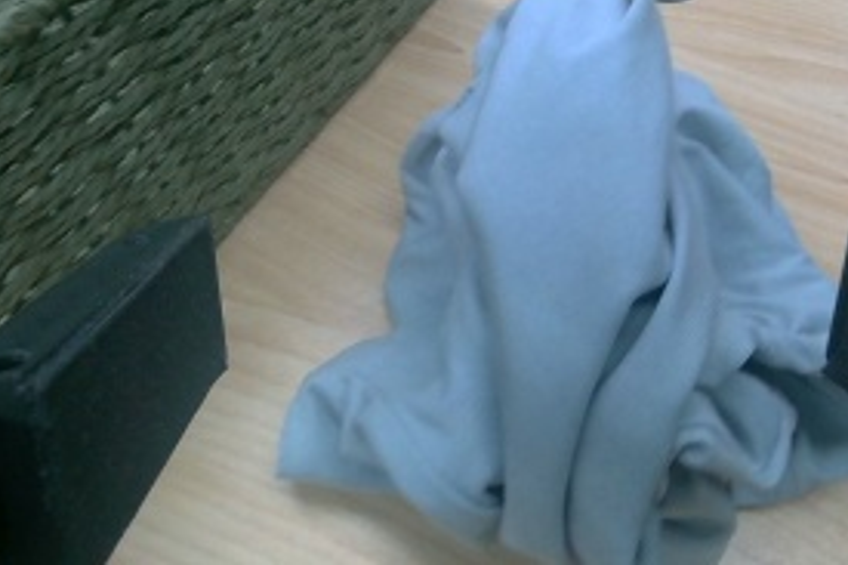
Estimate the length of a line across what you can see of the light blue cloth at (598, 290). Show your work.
True span ≈ 16.0 cm
Edges: (300, 479), (769, 182)
Span in the image = √((769 − 300)² + (479 − 182)²) = 555 px
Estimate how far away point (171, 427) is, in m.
0.08
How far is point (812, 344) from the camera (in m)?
0.16
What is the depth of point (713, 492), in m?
0.15
